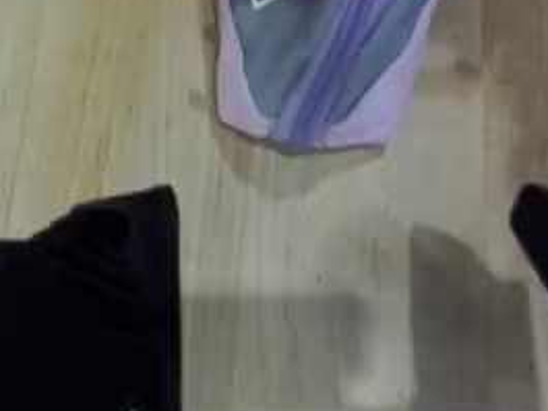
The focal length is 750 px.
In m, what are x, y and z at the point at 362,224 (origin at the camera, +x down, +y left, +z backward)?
(0.007, -0.033, -0.297)

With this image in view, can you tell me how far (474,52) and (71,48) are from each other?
16.6cm

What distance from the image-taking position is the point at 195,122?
299 millimetres

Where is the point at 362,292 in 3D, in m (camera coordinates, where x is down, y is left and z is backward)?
(0.032, -0.032, -0.291)

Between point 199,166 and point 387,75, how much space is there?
0.259 ft

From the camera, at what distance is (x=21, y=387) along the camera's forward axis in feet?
0.396

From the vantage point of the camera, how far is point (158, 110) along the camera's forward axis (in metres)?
0.298

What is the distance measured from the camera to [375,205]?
0.299 metres

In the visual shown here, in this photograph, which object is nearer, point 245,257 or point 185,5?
point 245,257

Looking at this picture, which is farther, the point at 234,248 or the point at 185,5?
the point at 185,5

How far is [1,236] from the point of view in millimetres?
281

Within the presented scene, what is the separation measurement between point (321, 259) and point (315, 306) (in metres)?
0.018

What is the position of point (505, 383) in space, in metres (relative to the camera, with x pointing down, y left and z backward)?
(0.063, -0.082, -0.289)

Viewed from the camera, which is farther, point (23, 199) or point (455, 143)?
point (455, 143)

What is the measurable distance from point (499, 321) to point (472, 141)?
0.070m

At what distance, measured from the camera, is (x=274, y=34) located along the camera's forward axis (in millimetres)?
253

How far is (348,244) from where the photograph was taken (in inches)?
11.58

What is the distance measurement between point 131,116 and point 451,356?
0.151 metres

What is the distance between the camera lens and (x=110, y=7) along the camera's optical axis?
306mm

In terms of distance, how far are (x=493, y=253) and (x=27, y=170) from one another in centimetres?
18.1

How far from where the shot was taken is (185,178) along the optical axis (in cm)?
29.3
